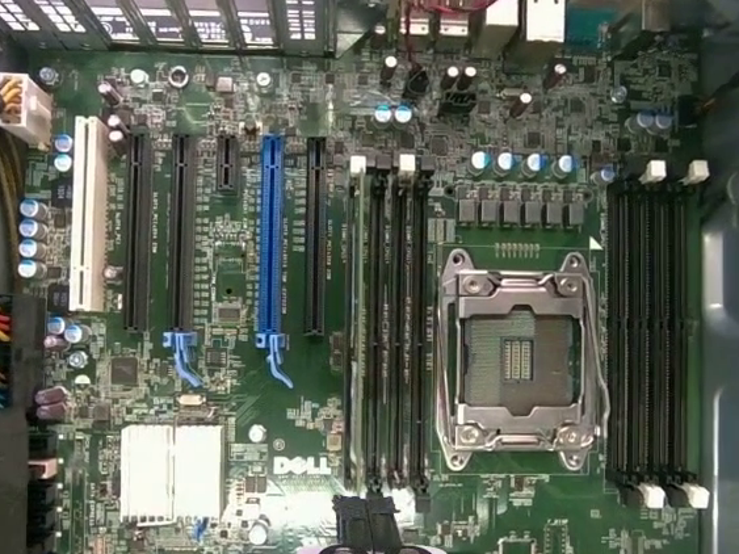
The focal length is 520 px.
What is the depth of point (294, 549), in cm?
24.2
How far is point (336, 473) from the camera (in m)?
0.243
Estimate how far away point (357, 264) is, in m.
0.236
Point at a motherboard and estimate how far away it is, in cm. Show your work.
Location: (448, 263)
Endpoints: (47, 334), (695, 326)
Size in the image = √((695 - 47)² + (334 - 326)²) = 648 px
Real size ≈ 30.9 cm
Distance = focal length × real size / size in the image = 520 × 30.9 / 648 = 24.8 cm
